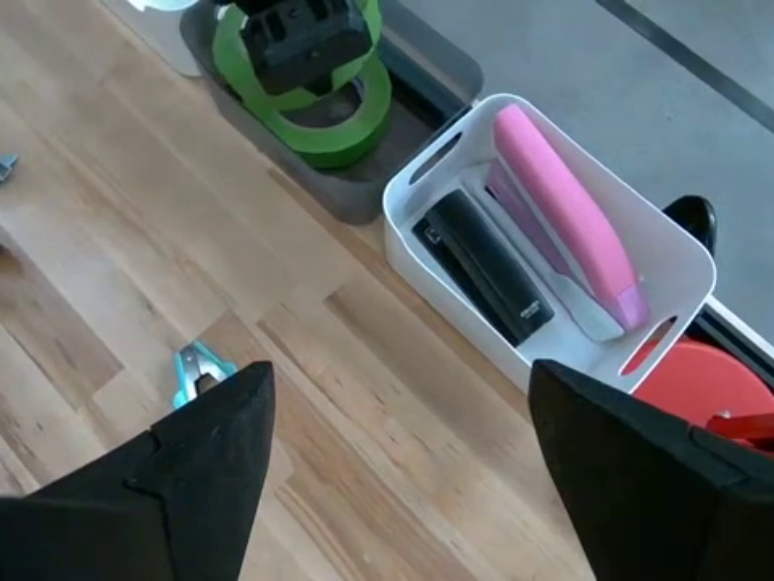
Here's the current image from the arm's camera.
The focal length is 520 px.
hand lateral shift for the white bin near (674,242) (millimeters) = right 198
hand lateral shift for the black stapler near (481,260) (millimeters) = right 74
hand lateral shift for the pink stapler near (568,202) (millimeters) = right 128
depth to the pink stapler near (568,202) (millimeters) = 349
